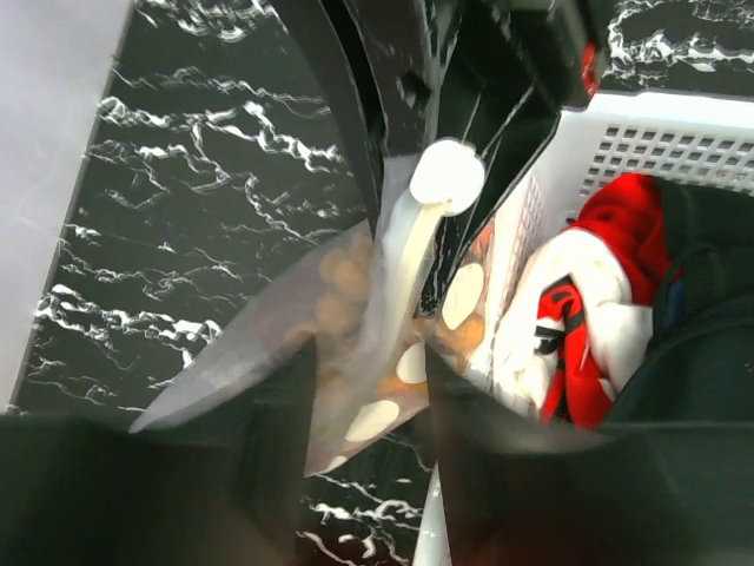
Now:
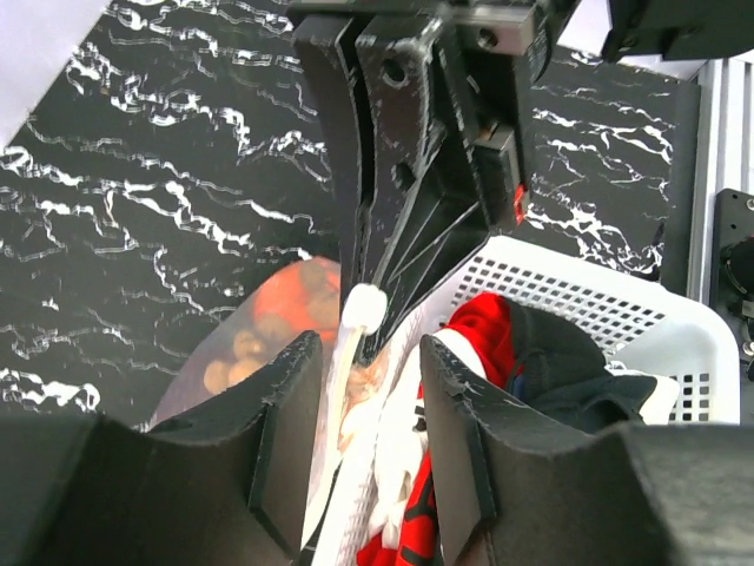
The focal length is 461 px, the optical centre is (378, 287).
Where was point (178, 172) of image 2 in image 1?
[254, 90]
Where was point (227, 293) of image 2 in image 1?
[321, 213]
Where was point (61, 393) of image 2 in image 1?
[189, 329]
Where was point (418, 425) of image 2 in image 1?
[542, 347]
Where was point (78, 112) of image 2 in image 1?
[153, 46]
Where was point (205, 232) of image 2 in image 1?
[290, 151]
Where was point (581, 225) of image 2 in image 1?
out of view
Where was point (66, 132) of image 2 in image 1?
[147, 71]
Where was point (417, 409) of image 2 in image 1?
[539, 330]
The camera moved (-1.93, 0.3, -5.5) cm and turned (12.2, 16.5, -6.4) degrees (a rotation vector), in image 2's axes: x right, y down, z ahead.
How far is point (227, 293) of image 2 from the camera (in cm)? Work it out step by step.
In image 1: (321, 213)
Lens distortion: small
With the camera's turn undone = (321, 213) rotated by (-12.2, -16.5, 6.4) degrees = (183, 296)
Disparity in x = 183 - 227 = -44 px
Pixels from centre = 183 - 378 = -195 px
Depth = (focal length * move right - pixels from centre * move ahead) / disparity = (461 * (-1.93) - (-195) * (-5.5)) / (-44) = (-889.73 - 1072.5) / (-44) = -1962.23 / (-44) = 44.6 cm
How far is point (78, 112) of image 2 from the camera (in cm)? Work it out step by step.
In image 1: (153, 46)
Lens distortion: small
With the camera's turn undone = (153, 46) rotated by (-12.2, -16.5, 6.4) degrees = (20, 95)
Disparity in x = 20 - 78 = -58 px
Pixels from centre = 20 - 378 = -358 px
Depth = (focal length * move right - pixels from centre * move ahead) / disparity = (461 * (-1.93) - (-358) * (-5.5)) / (-58) = (-889.73 - 1969) / (-58) = -2858.73 / (-58) = 49.3 cm
